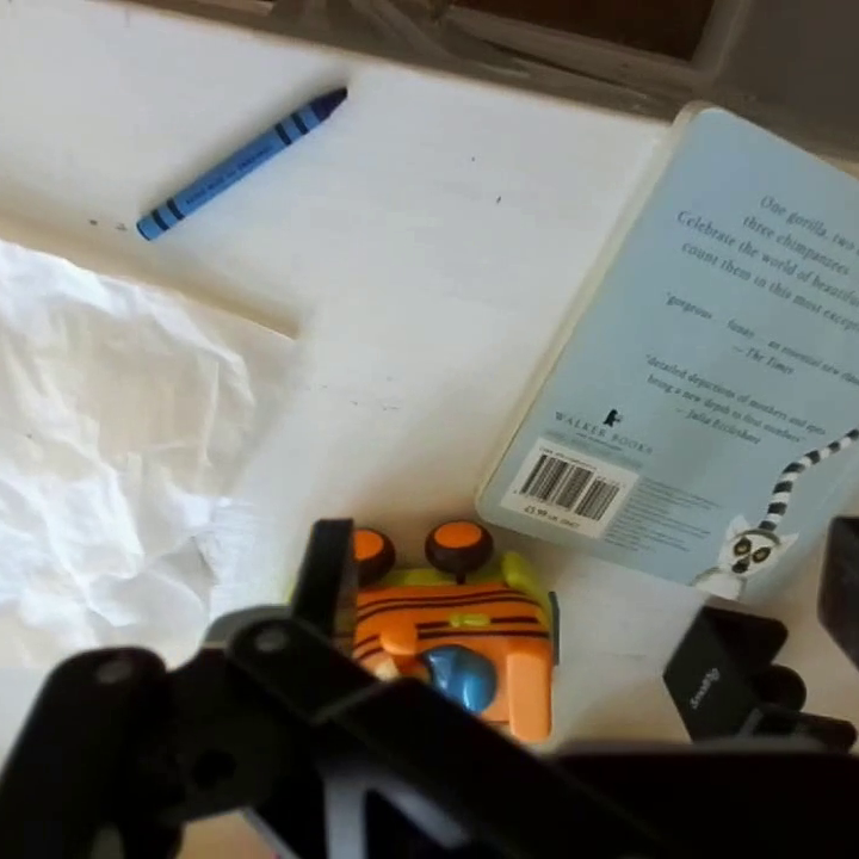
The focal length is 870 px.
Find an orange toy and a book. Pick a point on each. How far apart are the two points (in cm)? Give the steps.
Orange toy: at (453, 618), depth ~ 35.0 cm
Book: at (783, 311), depth ~ 35.2 cm
Gap across the image ~ 18.1 cm
Depth gap = 35.2 - 35.0 = 0.2 cm
Distance = sqrt(gap across the image**2 + depth gap**2) = sqrt(18.1**2 + 0.2**2) = 18.1 cm
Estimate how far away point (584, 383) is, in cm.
36.0
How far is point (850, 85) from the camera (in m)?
1.06
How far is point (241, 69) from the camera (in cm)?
28.2
